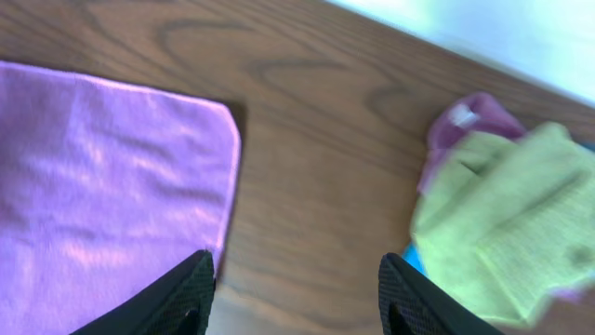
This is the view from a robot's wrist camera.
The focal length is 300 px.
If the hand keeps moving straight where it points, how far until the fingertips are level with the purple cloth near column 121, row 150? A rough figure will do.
214 millimeters
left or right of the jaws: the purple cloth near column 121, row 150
Left
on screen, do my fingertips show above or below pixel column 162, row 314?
Above
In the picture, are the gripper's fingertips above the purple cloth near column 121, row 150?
No
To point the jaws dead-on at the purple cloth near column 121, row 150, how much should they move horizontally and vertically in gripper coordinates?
180 millimeters left, then 42 millimeters down
